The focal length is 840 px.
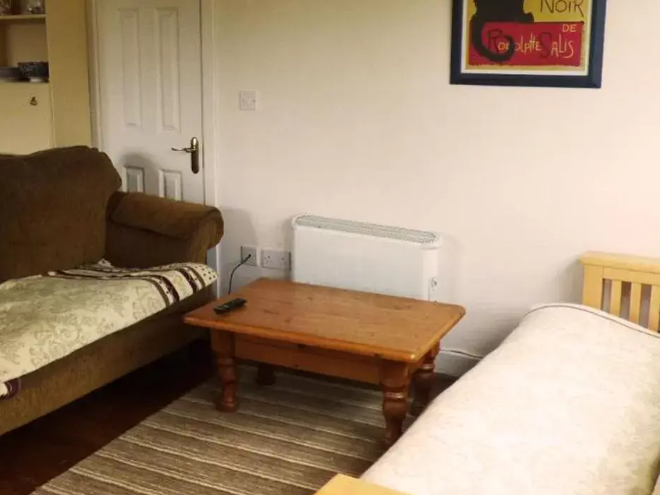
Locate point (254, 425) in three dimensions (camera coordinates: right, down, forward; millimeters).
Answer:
(-288, 669, 3194)

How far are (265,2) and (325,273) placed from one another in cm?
127

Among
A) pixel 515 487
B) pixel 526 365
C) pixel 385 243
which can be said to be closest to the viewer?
pixel 515 487

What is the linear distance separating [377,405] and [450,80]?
1.35 m

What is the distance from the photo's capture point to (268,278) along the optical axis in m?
3.91

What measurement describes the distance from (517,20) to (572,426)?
1.72 metres

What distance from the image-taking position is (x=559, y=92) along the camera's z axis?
329 cm

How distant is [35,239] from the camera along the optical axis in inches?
141

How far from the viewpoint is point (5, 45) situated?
4.64 meters

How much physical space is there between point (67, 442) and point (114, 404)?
35 centimetres

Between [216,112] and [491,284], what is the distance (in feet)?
5.05

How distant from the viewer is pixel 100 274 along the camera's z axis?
141 inches

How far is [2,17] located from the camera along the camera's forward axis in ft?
13.7

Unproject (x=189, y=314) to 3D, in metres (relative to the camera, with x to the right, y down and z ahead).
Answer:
(-0.56, 0.26, 3.31)

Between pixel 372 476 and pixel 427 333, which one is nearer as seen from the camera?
pixel 372 476

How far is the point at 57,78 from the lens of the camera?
4.21 m

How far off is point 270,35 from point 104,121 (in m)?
1.15

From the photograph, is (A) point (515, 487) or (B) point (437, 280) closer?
(A) point (515, 487)

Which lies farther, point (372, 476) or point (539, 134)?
point (539, 134)

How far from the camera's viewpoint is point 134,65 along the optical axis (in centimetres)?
426

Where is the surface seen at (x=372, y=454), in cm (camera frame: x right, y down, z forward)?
(14, 72, 300)

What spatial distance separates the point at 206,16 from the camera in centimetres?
396

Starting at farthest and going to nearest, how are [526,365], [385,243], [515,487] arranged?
[385,243] > [526,365] > [515,487]
